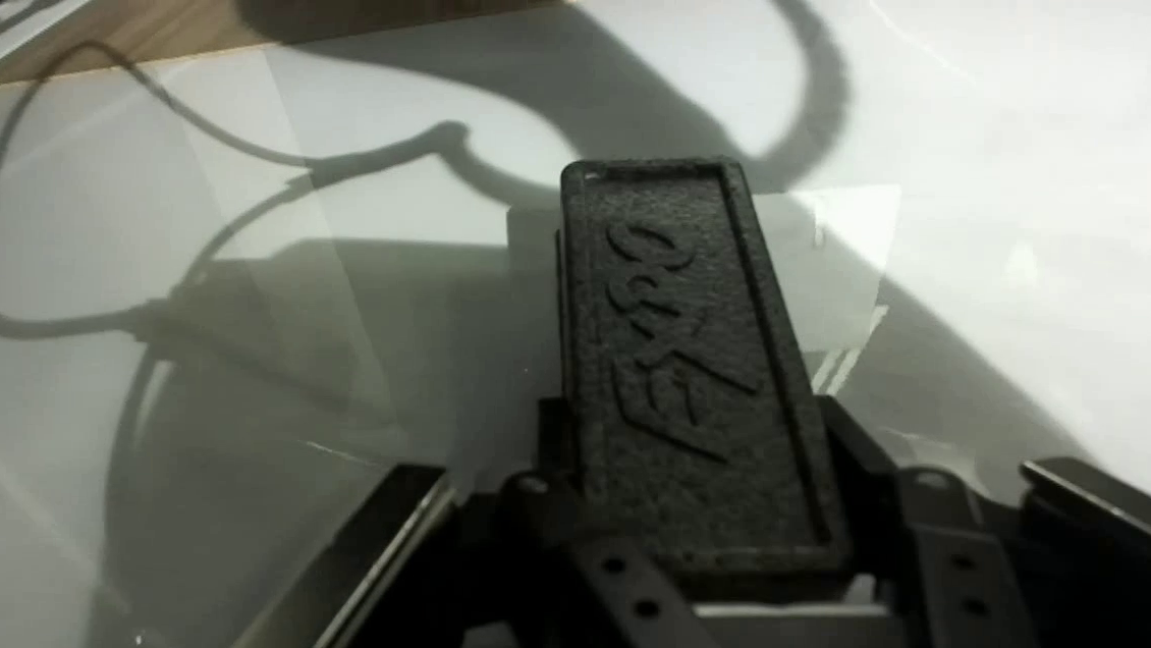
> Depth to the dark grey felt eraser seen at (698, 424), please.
about 14.4 centimetres
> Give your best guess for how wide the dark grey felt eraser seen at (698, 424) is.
about 4.9 centimetres
